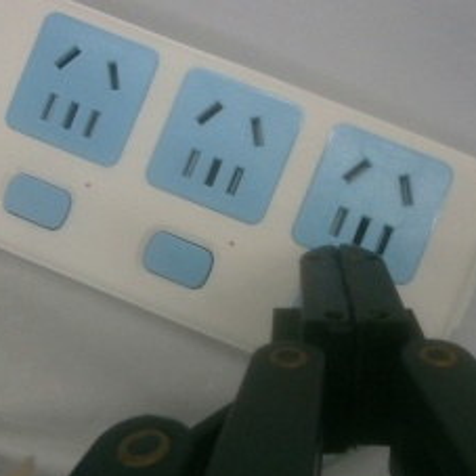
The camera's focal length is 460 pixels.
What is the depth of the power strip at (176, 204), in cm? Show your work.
Actual size ≈ 6.8 cm
Endpoints: (138, 303), (232, 62)
Size in the image = √((232 - 138)² + (303 - 62)²) = 259 px
Depth = focal length × actual size / size in the image = 460 × 6.8 / 259 = 12.1 cm
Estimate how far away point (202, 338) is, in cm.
14.8
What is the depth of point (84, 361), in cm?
14.9
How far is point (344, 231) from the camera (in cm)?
11.8
